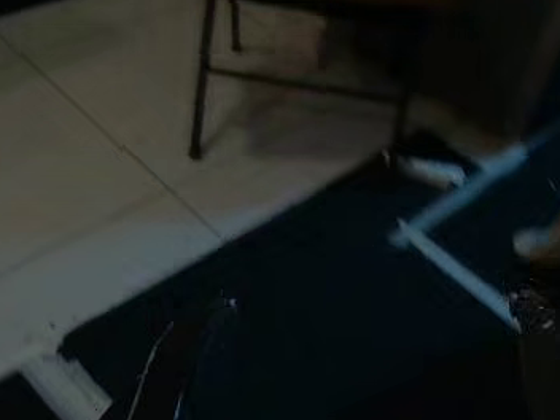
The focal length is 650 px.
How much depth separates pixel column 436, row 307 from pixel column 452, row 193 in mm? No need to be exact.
200

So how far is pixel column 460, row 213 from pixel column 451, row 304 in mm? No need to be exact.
224

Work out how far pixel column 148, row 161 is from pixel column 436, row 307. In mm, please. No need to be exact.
597

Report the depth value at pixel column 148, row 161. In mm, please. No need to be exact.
1241

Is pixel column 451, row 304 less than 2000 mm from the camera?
yes

